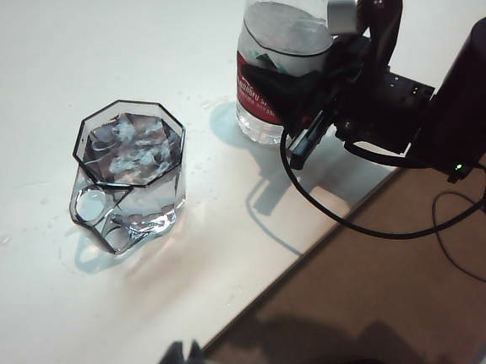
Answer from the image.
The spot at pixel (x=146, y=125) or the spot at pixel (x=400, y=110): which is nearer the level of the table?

The spot at pixel (x=146, y=125).

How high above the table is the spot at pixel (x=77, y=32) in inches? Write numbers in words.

Zero inches.

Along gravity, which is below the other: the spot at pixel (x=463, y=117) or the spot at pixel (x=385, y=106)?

The spot at pixel (x=385, y=106).

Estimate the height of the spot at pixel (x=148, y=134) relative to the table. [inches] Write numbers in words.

Three inches.

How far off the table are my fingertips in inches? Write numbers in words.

Nine inches.

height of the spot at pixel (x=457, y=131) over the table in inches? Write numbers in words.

Five inches.

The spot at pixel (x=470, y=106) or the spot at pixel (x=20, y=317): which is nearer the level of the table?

The spot at pixel (x=20, y=317).

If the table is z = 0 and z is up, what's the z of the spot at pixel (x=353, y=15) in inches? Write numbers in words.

Seven inches.

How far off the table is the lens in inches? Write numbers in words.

Thirteen inches.

